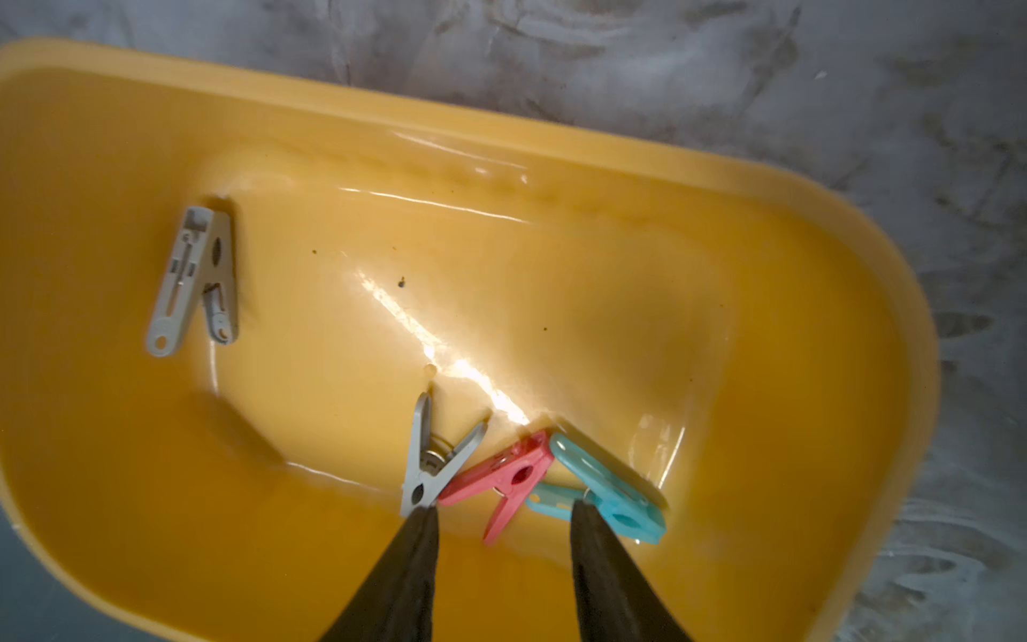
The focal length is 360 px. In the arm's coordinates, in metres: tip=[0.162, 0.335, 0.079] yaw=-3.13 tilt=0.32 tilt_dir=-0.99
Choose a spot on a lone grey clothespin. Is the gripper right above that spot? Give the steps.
Lone grey clothespin: pixel (191, 281)
Where the gripper would land: (533, 418)
Gap right in the picture ~ -0.131 m
Gap up in the picture ~ 0.054 m
Picture right, in the arm's axes = (cos(yaw), sin(yaw)) = (cos(-3.13), sin(-3.13)) = (-1.000, -0.012)
Picture up, in the arm's axes = (-sin(yaw), cos(yaw)) = (0.012, -1.000)
Move = gap right * picture right + gap up * picture up = -0.131 * (-1.000, -0.012) + 0.054 * (0.012, -1.000) = (0.132, -0.052) m
Goal = tip + move = (0.162, 0.335) + (0.132, -0.052) = (0.294, 0.283) m
Distance to move = sqrt(0.132**2 + (-0.052)**2) = 0.142 m
Lined up (within 0.02 m)? 0.142 >= 0.02, so no
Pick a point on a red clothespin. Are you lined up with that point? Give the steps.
Red clothespin: pixel (503, 472)
Where the gripper would land: (533, 418)
Gap right in the picture ~ -0.011 m
Gap up in the picture ~ -0.018 m
Picture right, in the arm's axes = (cos(yaw), sin(yaw)) = (cos(-3.13), sin(-3.13)) = (-1.000, -0.012)
Picture up, in the arm's axes = (-sin(yaw), cos(yaw)) = (0.012, -1.000)
Move = gap right * picture right + gap up * picture up = -0.011 * (-1.000, -0.012) + (-0.018) * (0.012, -1.000) = (0.011, 0.018) m
Goal = tip + move = (0.162, 0.335) + (0.011, 0.018) = (0.173, 0.353) m
Distance to move = sqrt(0.011**2 + 0.018**2) = 0.021 m
Lined up (within 0.02 m)? 0.021 >= 0.02, so no
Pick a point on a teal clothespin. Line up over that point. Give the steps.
Teal clothespin: pixel (611, 495)
Where the gripper would land: (533, 418)
Gap right in the picture ~ 0.032 m
Gap up in the picture ~ -0.023 m
Picture right, in the arm's axes = (cos(yaw), sin(yaw)) = (cos(-3.13), sin(-3.13)) = (-1.000, -0.012)
Picture up, in the arm's axes = (-sin(yaw), cos(yaw)) = (0.012, -1.000)
Move = gap right * picture right + gap up * picture up = 0.032 * (-1.000, -0.012) + (-0.023) * (0.012, -1.000) = (-0.032, 0.023) m
Goal = tip + move = (0.162, 0.335) + (-0.032, 0.023) = (0.130, 0.358) m
Distance to move = sqrt((-0.032)**2 + 0.023**2) = 0.039 m
Lined up to begin with (within 0.02 m)? 0.039 >= 0.02, so no
